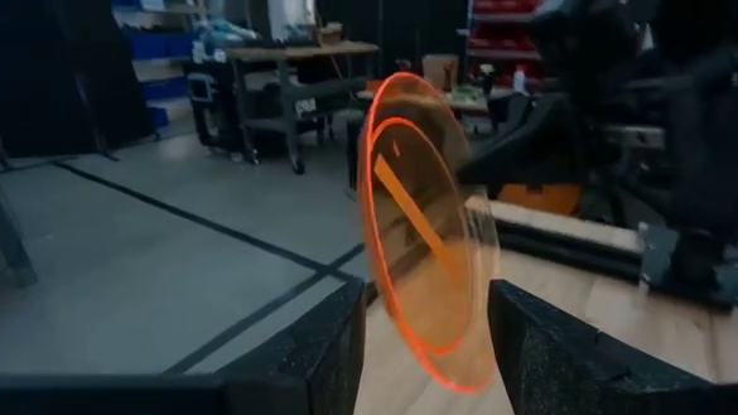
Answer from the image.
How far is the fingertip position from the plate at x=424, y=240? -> From the end effector fingertips to the plate at x=424, y=240 it is 103 millimeters.
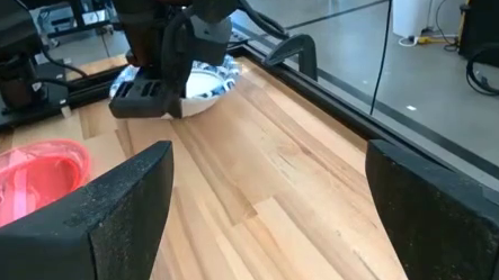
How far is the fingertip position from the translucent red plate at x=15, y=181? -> From the end effector fingertips to the translucent red plate at x=15, y=181 it is 424 millimeters.
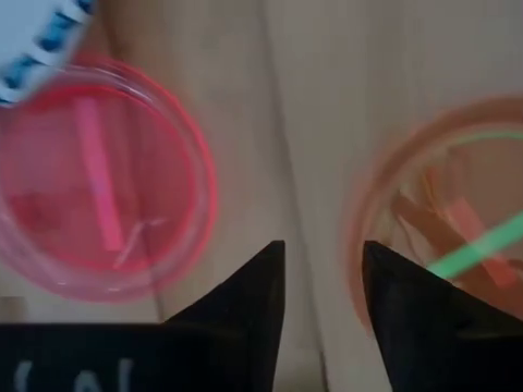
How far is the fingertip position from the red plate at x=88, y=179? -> From the end effector fingertips to the red plate at x=88, y=179 it is 187 millimeters.
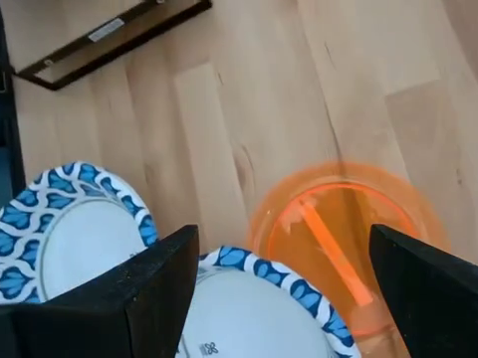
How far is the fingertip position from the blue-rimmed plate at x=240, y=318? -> From the end effector fingertips to the blue-rimmed plate at x=240, y=318 it is 189 millimeters.
